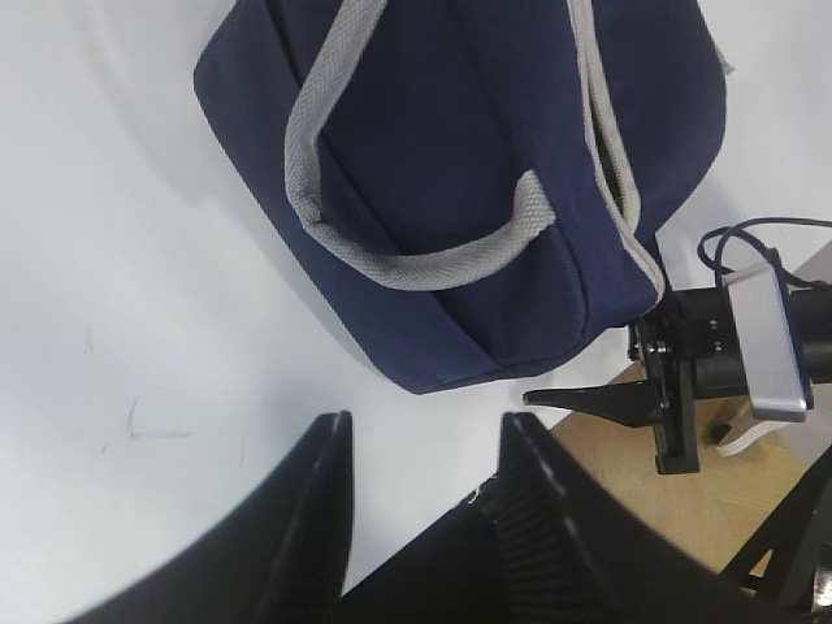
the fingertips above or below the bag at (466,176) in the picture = below
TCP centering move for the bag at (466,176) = 17 millimetres to the right, 23 millimetres up
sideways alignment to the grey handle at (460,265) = 15 millimetres to the right
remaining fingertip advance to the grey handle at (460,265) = 147 millimetres
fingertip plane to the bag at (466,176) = 157 millimetres
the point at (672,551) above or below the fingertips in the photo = below
